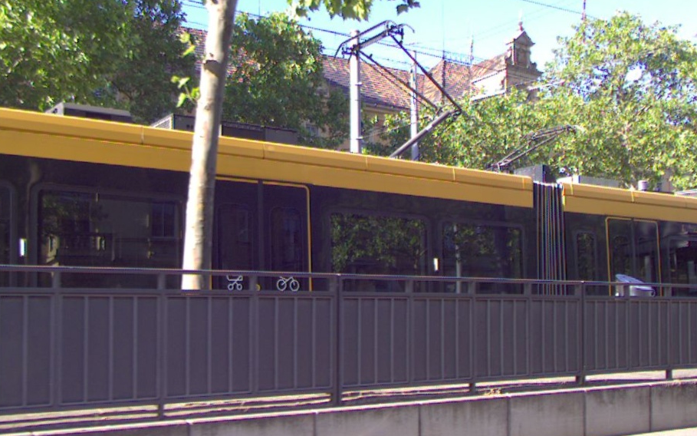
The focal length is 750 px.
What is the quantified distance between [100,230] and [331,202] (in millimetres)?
3420

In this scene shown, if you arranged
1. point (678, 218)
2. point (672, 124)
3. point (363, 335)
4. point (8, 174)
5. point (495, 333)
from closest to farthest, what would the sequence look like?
point (363, 335) → point (495, 333) → point (8, 174) → point (678, 218) → point (672, 124)

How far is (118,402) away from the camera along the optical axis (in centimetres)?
481

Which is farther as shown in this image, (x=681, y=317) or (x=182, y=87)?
(x=681, y=317)

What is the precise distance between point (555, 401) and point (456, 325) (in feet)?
4.20

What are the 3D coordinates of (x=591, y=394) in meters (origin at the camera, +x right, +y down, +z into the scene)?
(2.24, 1.58, 7.22)

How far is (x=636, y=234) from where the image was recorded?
14.8m

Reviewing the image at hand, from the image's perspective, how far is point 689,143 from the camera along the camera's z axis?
4187 cm

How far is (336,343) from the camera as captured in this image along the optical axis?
18.6 ft

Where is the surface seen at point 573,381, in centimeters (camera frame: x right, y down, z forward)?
(204, 144, 709)

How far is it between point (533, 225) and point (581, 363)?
5.67m

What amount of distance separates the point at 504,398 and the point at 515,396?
0.11 meters

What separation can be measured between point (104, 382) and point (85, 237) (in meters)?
6.55

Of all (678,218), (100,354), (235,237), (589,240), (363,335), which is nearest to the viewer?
(100,354)

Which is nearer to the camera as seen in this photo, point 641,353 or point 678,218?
point 641,353

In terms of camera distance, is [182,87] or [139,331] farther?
[182,87]

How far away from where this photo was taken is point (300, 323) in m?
5.55

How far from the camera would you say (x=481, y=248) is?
50.7ft

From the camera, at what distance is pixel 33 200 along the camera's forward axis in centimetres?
1010

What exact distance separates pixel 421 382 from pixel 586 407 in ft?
6.16

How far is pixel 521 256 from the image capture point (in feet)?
41.6

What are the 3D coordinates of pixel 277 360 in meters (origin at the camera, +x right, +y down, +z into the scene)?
(-0.51, 0.98, 5.32)

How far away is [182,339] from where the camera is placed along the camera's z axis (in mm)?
4942
